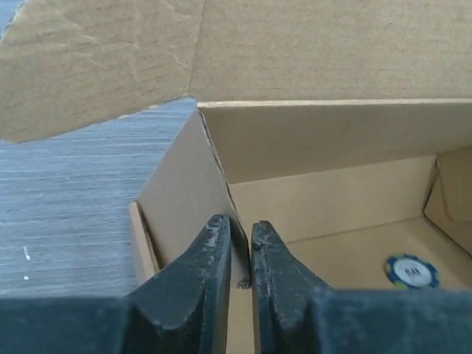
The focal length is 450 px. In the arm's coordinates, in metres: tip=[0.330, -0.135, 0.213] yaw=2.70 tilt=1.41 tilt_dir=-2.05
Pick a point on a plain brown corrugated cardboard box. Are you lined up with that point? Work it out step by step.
Plain brown corrugated cardboard box: pixel (430, 67)
Going straight down, the gripper lands at: (178, 340)
Gap right in the image ≈ 0.062 m
Gap up in the image ≈ 0.055 m
Image right, in the arm's axes = (cos(yaw), sin(yaw)) = (cos(2.70), sin(2.70)) = (-0.904, 0.427)
Image up, in the arm's axes = (-sin(yaw), cos(yaw)) = (-0.427, -0.904)
Move = gap right × image right + gap up × image up = 0.062 × (-0.904, 0.427) + 0.055 × (-0.427, -0.904) = (-0.080, -0.023) m
Target = tip + move = (0.330, -0.135) + (-0.080, -0.023) = (0.250, -0.158) m
Length of the move = √((-0.080)² + (-0.023)²) = 0.083 m
Lined up (within 0.02 m)? 0.083 ≥ 0.02, so no
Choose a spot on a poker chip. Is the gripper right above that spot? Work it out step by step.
Poker chip: pixel (411, 274)
Going straight down, the gripper lands at: (178, 340)
Gap right in the image ≈ 0.173 m
Gap up in the image ≈ 0.051 m
Image right, in the arm's axes = (cos(yaw), sin(yaw)) = (cos(2.70), sin(2.70)) = (-0.904, 0.427)
Image up, in the arm's axes = (-sin(yaw), cos(yaw)) = (-0.427, -0.904)
Move = gap right × image right + gap up × image up = 0.173 × (-0.904, 0.427) + 0.051 × (-0.427, -0.904) = (-0.178, 0.028) m
Target = tip + move = (0.330, -0.135) + (-0.178, 0.028) = (0.152, -0.107) m
Length of the move = √((-0.178)² + 0.028²) = 0.180 m
Lined up (within 0.02 m)? 0.180 ≥ 0.02, so no
